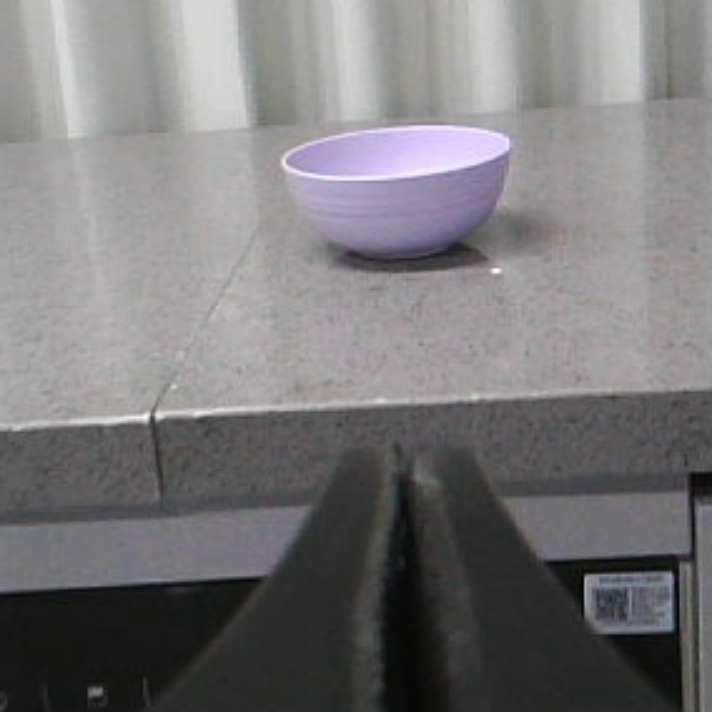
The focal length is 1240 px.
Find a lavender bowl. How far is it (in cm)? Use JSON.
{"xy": [389, 191], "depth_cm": 65.4}
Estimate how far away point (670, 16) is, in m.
1.128
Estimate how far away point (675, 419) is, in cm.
51.1
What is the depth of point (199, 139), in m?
1.097
